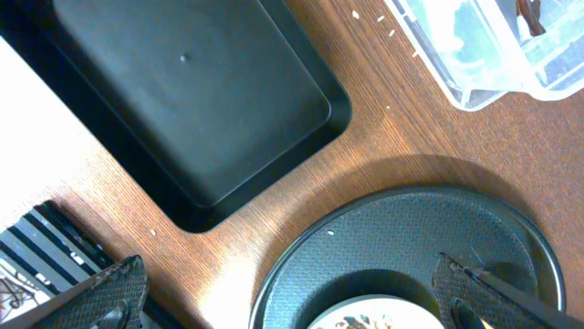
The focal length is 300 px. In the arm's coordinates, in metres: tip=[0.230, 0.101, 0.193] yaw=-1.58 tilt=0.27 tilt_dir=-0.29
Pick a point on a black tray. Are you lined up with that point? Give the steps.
Black tray: at (211, 101)
Spot straight below the gripper: (276, 159)
Offset right in the image: about -0.063 m
Offset up in the image: about 0.055 m
Image right, in the arm's axes = (cos(yaw), sin(yaw)) = (cos(-1.58), sin(-1.58)) = (-0.009, -1.000)
Image up, in the arm's axes = (-sin(yaw), cos(yaw)) = (1.000, -0.009)
Move = offset right * image right + offset up * image up = -0.063 * (-0.009, -1.000) + 0.055 * (1.000, -0.009) = (0.056, 0.063) m
Goal = tip + move = (0.230, 0.101) + (0.056, 0.063) = (0.286, 0.164) m
Length of the move = sqrt(0.056^2 + 0.063^2) = 0.084 m
Lined up (within 0.02 m)? 0.084 >= 0.02, so no
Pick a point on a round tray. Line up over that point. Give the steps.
Round tray: at (411, 238)
Spot straight below the gripper: (276, 159)
Offset right in the image: about 0.148 m
Offset up in the image: about -0.092 m
Image right, in the arm's axes = (cos(yaw), sin(yaw)) = (cos(-1.58), sin(-1.58)) = (-0.009, -1.000)
Image up, in the arm's axes = (-sin(yaw), cos(yaw)) = (1.000, -0.009)
Move = offset right * image right + offset up * image up = 0.148 * (-0.009, -1.000) + (-0.092) * (1.000, -0.009) = (-0.093, -0.147) m
Goal = tip + move = (0.230, 0.101) + (-0.093, -0.147) = (0.137, -0.046) m
Length of the move = sqrt((-0.093)^2 + (-0.147)^2) = 0.174 m
Lined up already (within 0.02 m)? 0.174 >= 0.02, so no
